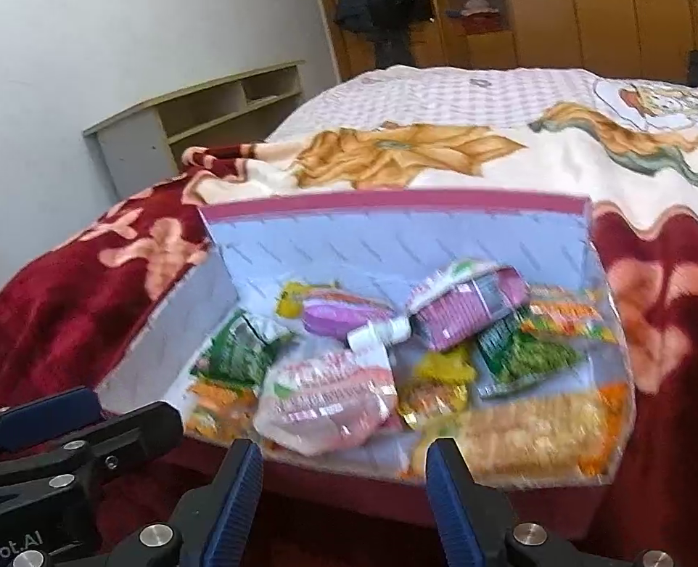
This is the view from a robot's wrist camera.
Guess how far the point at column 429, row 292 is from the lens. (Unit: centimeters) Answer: About 22.4 cm.
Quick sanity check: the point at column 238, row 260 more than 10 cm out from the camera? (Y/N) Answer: Y.
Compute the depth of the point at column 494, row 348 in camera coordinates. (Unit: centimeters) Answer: About 23.5 cm.
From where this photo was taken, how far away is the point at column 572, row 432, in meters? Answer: About 0.154 m.
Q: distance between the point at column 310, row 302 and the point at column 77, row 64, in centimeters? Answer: About 174.1 cm.
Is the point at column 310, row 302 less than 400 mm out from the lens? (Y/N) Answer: Y.
